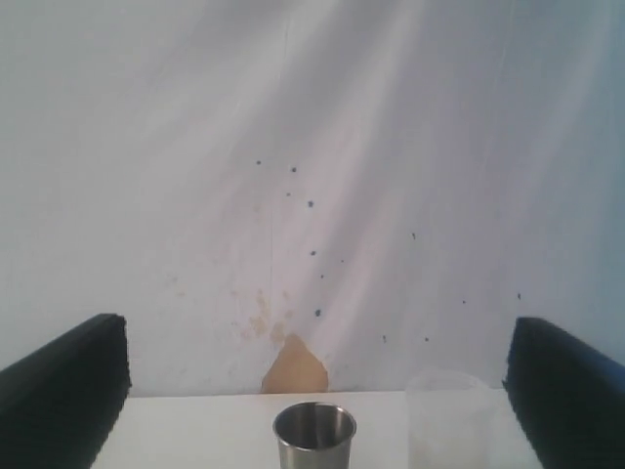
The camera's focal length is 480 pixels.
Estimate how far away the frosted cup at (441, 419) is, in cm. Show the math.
Actual span ≈ 9.2 cm
Edge pixels: (408, 419), (492, 419)
Apparent span = 492 - 408 = 84 px
Depth = focal length · actual span / apparent span = 480 · 9.2 / 84 = 52.6 cm
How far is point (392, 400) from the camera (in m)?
0.803
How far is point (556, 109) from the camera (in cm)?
78.2
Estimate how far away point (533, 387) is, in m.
0.107
